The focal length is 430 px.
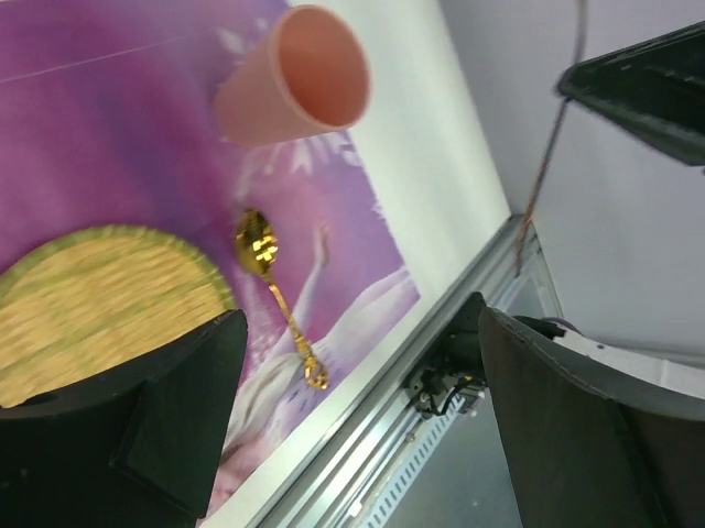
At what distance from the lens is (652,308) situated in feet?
2.37

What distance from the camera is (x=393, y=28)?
53.7cm

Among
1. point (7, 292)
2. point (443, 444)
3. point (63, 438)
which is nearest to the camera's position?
point (63, 438)

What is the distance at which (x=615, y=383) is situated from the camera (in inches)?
3.25

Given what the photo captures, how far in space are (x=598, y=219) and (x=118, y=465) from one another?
2.493 feet

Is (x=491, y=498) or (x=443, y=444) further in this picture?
(x=491, y=498)

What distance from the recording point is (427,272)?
577 millimetres

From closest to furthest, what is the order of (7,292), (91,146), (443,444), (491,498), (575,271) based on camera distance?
(7,292) → (91,146) → (443,444) → (491,498) → (575,271)

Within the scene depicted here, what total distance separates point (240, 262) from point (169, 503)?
0.31m

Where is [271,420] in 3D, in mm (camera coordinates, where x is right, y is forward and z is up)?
(-83, 413, -150)

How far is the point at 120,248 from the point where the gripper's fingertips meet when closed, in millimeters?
242

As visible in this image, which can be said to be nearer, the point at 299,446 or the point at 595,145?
the point at 299,446

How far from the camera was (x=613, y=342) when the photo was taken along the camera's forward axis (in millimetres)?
815

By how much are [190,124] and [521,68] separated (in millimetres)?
491

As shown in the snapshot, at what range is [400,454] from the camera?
535 millimetres

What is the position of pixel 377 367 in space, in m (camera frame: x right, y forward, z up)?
(0.023, 0.515, -0.123)

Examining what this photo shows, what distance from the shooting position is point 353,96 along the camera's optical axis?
0.34 meters

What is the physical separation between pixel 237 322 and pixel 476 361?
45.8 centimetres

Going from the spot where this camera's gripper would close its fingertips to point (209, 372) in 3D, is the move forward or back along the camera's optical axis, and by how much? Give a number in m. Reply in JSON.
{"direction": "back", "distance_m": 0.034}

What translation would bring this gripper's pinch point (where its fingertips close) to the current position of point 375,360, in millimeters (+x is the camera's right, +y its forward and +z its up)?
(19, 363, -95)

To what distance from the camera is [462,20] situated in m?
0.63

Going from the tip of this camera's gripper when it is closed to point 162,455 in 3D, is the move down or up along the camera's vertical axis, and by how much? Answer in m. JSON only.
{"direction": "down", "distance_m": 0.021}

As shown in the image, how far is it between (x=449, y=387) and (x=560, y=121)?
0.42 meters

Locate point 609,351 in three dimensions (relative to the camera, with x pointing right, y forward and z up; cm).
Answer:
(26.6, 45.1, -9.2)

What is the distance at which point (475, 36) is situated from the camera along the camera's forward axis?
63.5cm

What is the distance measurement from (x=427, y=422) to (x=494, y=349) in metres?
0.48

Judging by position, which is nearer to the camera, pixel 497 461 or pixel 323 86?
pixel 323 86
